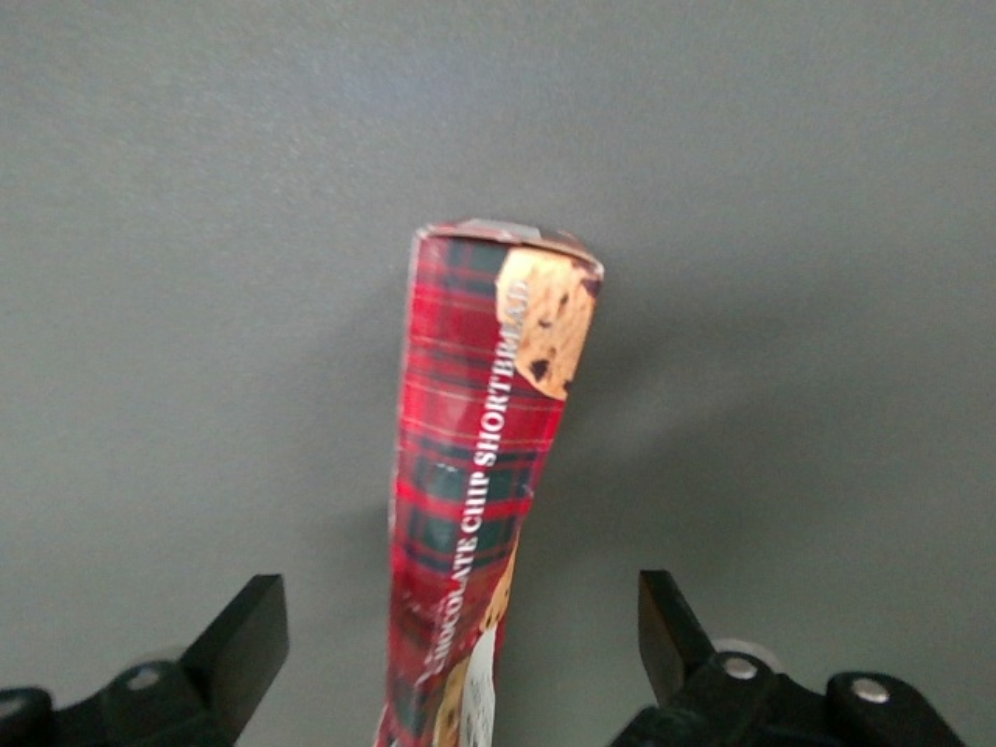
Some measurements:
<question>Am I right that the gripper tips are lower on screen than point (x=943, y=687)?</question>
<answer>No</answer>
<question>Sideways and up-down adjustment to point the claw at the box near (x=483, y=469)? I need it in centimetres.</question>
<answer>Right: 0.8 centimeters, up: 3.8 centimeters</answer>
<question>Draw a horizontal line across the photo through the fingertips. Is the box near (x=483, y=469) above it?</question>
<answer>Yes</answer>
